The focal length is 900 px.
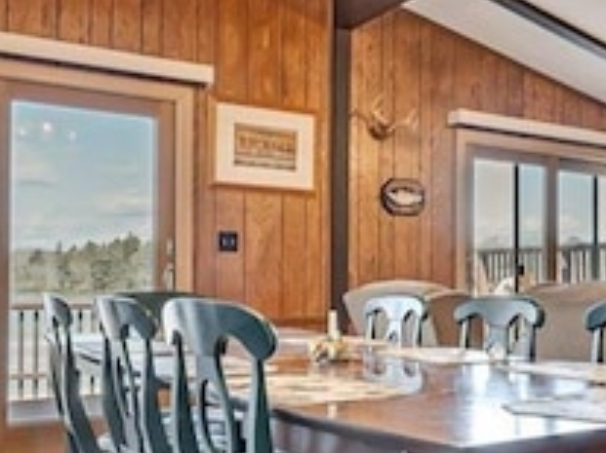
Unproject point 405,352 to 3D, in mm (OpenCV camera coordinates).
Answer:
(330, 399, 2802)

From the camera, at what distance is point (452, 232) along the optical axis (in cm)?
634

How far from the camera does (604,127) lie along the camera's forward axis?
7103 millimetres

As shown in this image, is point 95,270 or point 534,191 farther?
point 534,191

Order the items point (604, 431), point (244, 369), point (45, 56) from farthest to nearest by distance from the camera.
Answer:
point (45, 56) → point (244, 369) → point (604, 431)

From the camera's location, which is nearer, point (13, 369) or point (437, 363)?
point (437, 363)

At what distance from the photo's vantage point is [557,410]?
151cm

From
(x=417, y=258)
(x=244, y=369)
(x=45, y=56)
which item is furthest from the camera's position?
(x=417, y=258)

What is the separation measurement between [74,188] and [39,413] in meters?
1.20

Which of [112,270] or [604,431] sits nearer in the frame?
[604,431]

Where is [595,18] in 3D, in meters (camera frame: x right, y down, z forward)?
(1.96, -1.38, 5.86)

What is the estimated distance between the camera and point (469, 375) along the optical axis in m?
2.10

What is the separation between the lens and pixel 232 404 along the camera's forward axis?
1601mm

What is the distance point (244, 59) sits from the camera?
18.2 feet

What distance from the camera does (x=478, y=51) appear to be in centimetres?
658

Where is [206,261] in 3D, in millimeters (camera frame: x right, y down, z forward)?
(-518, 214, 5315)

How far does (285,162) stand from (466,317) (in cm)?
291

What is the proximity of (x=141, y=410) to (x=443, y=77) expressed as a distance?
4.84 meters

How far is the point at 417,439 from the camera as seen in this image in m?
1.30

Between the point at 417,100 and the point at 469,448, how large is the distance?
5222 mm

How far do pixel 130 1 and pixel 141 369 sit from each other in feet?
11.8

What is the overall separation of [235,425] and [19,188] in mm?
3615

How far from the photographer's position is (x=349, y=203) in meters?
5.90
